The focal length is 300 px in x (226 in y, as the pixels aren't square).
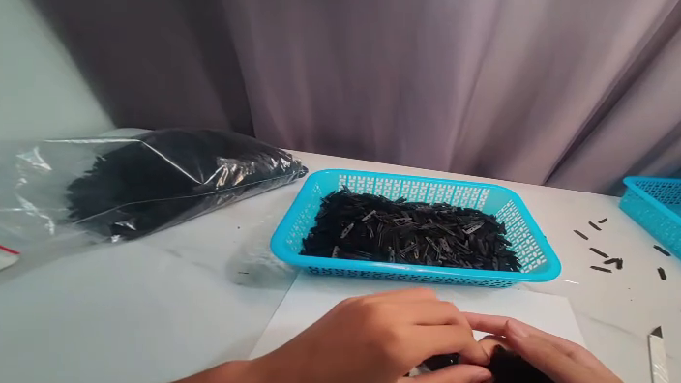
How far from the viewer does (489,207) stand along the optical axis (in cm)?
40.1

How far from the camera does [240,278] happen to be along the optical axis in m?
0.321

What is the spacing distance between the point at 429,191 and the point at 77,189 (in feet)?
1.385

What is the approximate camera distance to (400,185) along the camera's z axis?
16.43 inches

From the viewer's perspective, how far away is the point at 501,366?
16.7cm

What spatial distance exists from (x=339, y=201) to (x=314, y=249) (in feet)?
0.372

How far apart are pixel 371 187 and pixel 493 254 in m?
0.200

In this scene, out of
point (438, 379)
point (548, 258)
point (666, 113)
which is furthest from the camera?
point (666, 113)

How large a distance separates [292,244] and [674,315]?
0.428 meters

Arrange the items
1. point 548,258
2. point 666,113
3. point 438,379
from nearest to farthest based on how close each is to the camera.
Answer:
point 438,379 → point 548,258 → point 666,113

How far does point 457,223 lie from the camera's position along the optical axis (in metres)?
0.358

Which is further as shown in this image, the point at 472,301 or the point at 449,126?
the point at 449,126

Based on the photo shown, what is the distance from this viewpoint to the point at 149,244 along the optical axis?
1.226 feet

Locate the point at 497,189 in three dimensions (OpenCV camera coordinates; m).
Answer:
(0.218, -0.005, 0.394)

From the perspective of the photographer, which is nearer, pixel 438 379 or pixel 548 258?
pixel 438 379

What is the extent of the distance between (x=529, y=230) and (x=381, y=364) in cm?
27.5

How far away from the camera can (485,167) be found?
560 mm

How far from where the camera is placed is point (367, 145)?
1.942 feet

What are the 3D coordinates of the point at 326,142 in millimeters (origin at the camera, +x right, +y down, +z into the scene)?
(-25, -128, 639)

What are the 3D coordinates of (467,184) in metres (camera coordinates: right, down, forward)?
(0.178, -0.014, 0.407)

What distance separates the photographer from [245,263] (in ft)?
1.121

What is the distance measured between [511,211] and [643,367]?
0.239m
